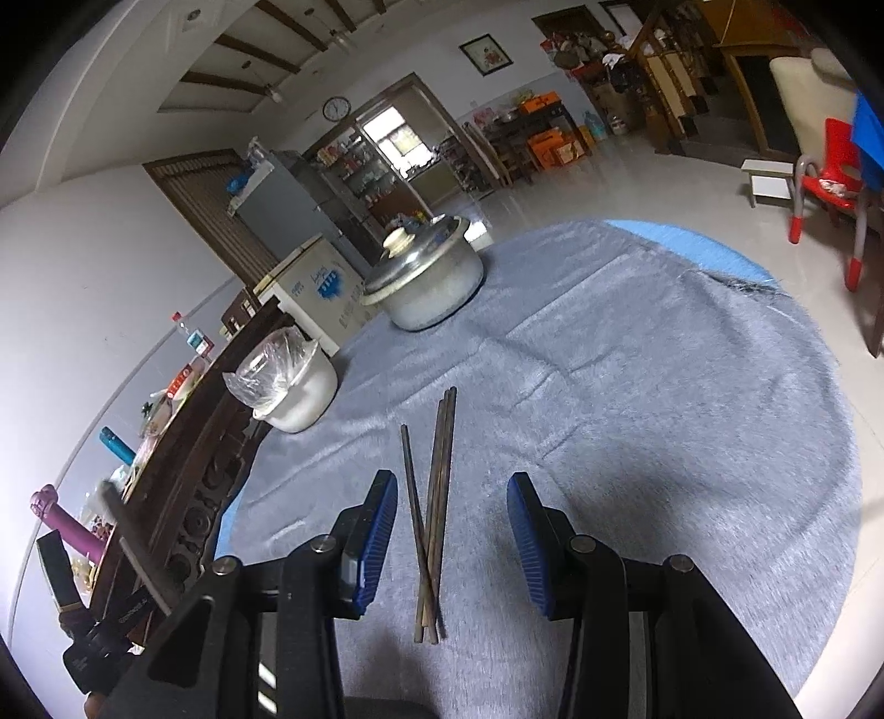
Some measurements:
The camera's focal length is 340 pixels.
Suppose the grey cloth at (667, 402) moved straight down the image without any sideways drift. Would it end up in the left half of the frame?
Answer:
no
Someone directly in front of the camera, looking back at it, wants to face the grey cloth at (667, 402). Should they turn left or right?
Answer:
left
